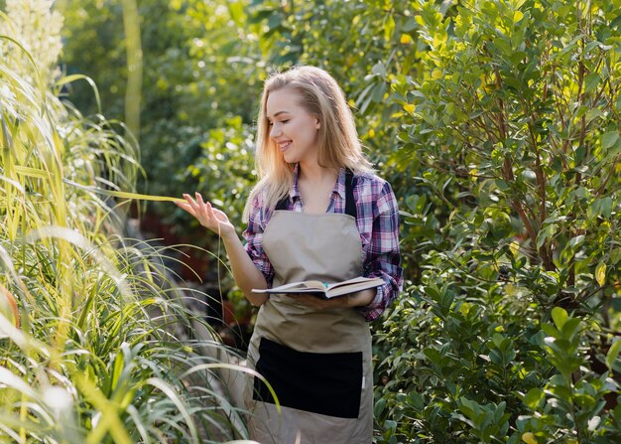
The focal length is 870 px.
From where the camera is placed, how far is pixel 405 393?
2.82 metres

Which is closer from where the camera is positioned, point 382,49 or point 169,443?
point 169,443

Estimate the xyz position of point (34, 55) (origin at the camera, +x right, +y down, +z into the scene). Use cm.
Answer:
(-133, -80, 418)

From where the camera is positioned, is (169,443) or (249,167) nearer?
(169,443)

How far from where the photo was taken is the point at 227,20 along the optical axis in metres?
8.90

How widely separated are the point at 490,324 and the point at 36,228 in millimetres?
1488

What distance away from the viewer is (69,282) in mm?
2238

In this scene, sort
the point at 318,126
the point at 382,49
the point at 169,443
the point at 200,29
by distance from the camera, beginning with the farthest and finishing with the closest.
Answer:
the point at 200,29 > the point at 382,49 > the point at 318,126 > the point at 169,443

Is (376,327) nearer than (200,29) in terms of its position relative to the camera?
Yes

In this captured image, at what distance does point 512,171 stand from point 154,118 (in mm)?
7309

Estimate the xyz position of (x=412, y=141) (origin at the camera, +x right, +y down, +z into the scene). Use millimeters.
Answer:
(336, -265, 2875)

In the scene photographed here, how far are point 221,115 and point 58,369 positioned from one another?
581 centimetres

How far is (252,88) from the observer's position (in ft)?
25.1

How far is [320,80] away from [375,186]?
0.39 meters

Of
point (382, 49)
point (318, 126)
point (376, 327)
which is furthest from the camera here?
point (382, 49)

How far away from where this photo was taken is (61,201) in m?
2.23

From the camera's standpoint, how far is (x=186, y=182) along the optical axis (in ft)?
24.3

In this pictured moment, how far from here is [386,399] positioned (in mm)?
2939

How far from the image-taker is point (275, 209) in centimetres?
265

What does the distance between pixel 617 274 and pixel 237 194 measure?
2358 millimetres

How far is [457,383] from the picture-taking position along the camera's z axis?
8.64 ft

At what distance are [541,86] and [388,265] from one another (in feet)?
2.66

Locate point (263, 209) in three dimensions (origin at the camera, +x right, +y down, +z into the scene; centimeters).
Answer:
(-15, -4, 268)
